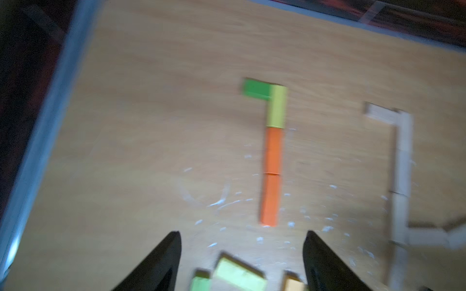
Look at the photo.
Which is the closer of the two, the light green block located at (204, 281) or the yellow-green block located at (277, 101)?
light green block
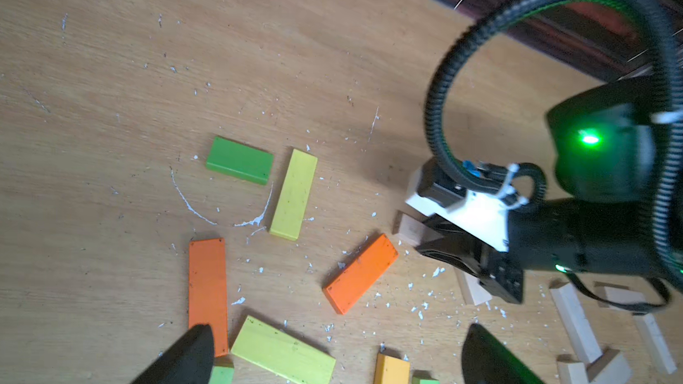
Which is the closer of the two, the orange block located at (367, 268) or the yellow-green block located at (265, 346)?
yellow-green block
